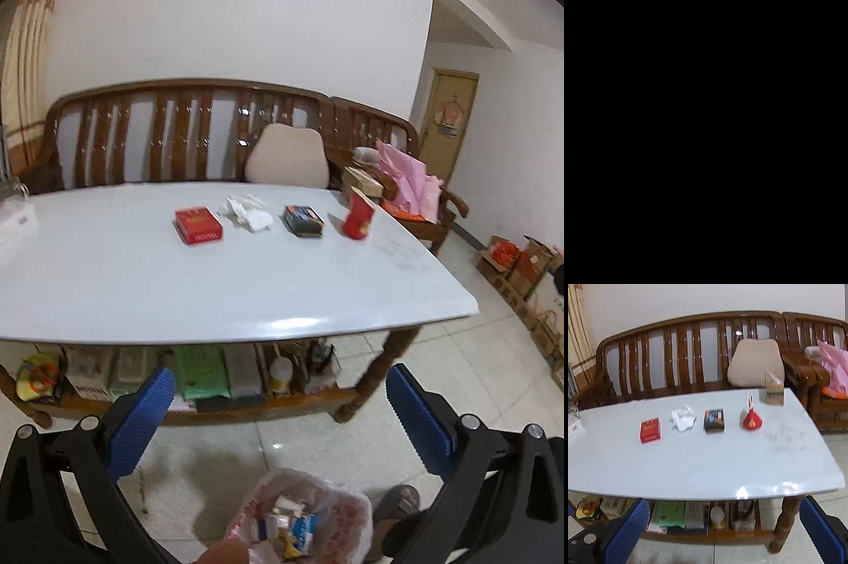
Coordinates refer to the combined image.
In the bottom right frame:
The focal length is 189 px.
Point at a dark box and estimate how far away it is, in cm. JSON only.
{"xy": [714, 420], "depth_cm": 48.5}
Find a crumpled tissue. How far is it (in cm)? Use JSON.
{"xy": [682, 419], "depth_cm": 51.5}
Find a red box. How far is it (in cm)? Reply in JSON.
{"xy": [650, 430], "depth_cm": 48.7}
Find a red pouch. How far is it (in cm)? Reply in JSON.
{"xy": [752, 419], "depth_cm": 45.3}
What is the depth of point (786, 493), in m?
0.33
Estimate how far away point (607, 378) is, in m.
1.42
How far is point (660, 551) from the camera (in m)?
0.72
